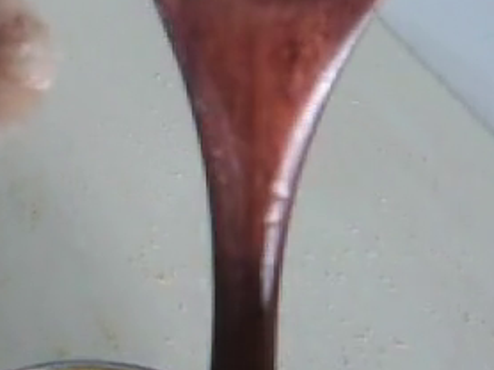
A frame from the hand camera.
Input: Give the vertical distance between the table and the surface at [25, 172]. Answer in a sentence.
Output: The surface at [25, 172] is 0.0 cm above the table.
